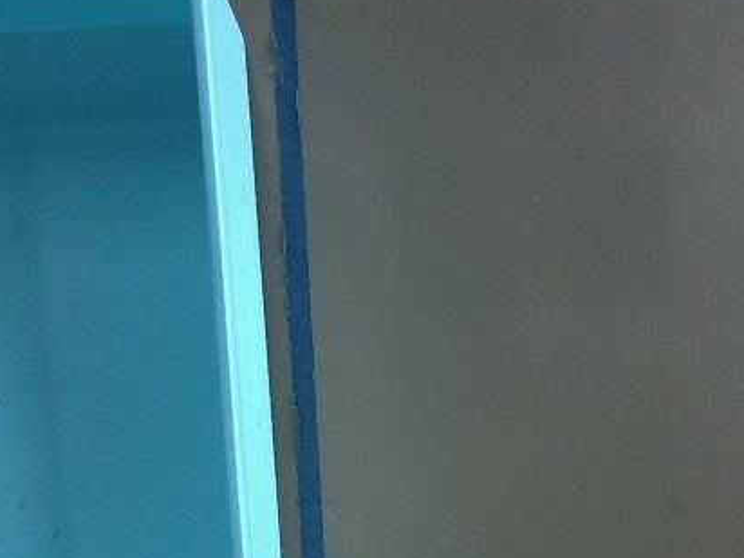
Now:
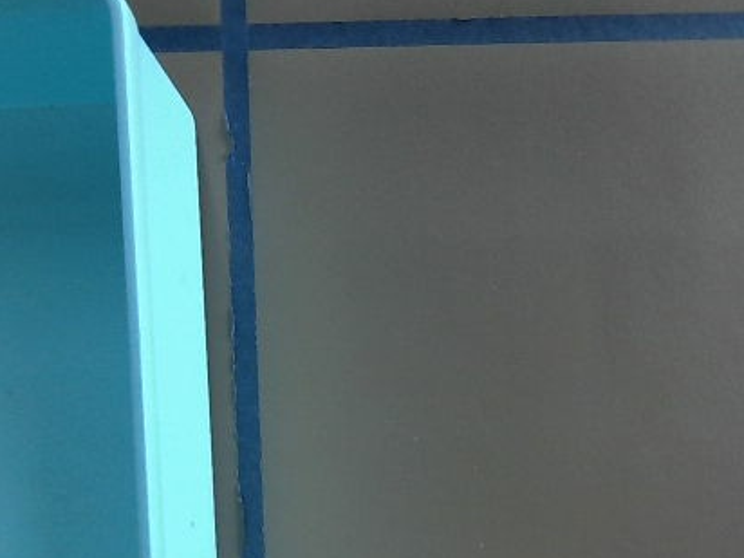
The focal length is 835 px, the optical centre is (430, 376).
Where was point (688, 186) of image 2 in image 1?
[723, 98]
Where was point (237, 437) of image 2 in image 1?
[291, 349]
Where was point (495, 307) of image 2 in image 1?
[537, 219]
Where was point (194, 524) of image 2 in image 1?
[258, 425]
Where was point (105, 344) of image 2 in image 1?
[163, 260]
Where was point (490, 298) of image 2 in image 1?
[531, 211]
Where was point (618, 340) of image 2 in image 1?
[655, 249]
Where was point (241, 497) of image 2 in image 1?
[295, 406]
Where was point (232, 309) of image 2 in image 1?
[283, 225]
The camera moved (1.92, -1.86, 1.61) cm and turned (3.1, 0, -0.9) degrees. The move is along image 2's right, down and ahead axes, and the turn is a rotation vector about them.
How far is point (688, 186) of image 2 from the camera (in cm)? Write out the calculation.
Same point in image 1: (723, 98)
Lens distortion: small
Without the rotation = (723, 98) rotated by (-3.1, 0, 0.9) degrees = (722, 152)
Disparity in x = 722 - 688 = 34 px
Pixels from centre = 722 - 430 = 292 px
Depth = (focal length * move right - pixels from centre * move ahead) / disparity = (835 * 1.92 - 292 * 1.61) / 34 = (1603.2 - 470.12) / 34 = 1133.08 / 34 = 33.3 cm
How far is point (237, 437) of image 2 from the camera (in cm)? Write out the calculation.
Same point in image 1: (291, 349)
Lens distortion: small
Without the rotation = (291, 349) rotated by (-3.1, 0, 0.9) degrees = (291, 392)
Disparity in x = 291 - 237 = 54 px
Pixels from centre = 291 - 430 = -139 px
Depth = (focal length * move right - pixels from centre * move ahead) / disparity = (835 * 1.92 - (-139) * 1.61) / 54 = (1603.2 - (-223.79)) / 54 = 1826.99 / 54 = 33.8 cm
